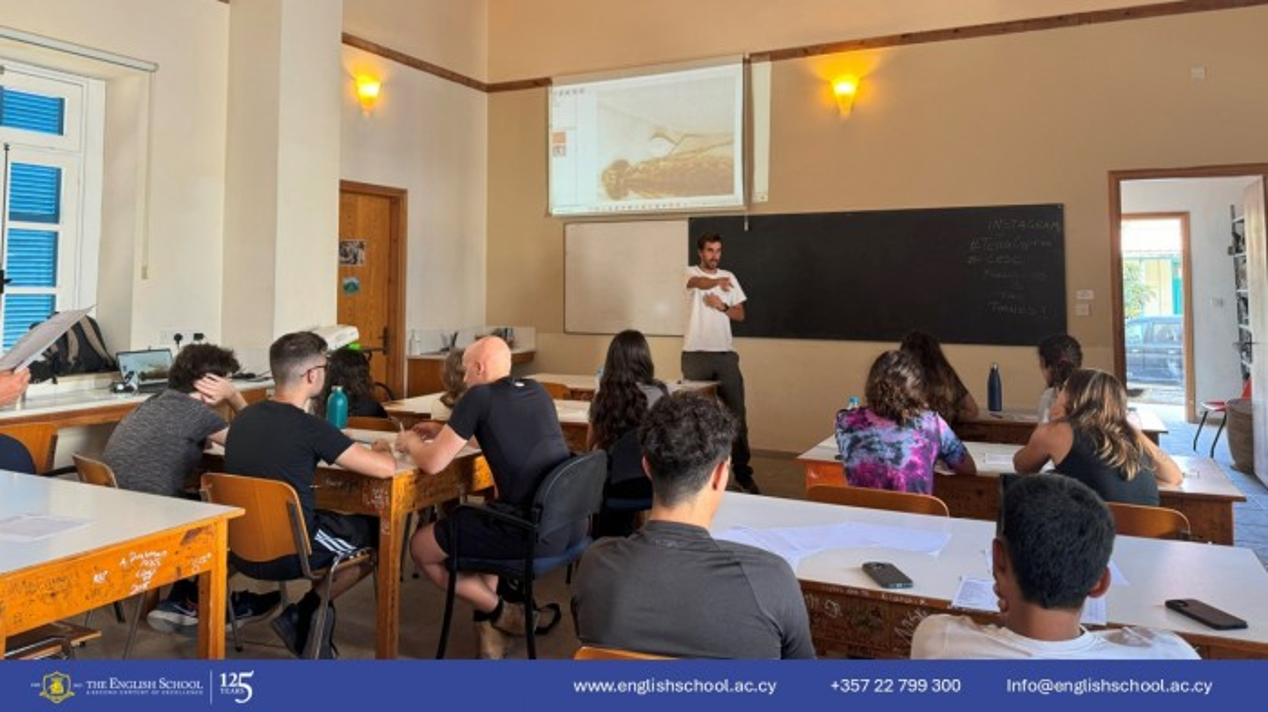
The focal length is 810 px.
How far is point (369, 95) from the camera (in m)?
6.41
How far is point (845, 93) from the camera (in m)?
6.35
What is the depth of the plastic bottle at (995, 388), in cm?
452.0
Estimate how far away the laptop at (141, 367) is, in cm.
462.9
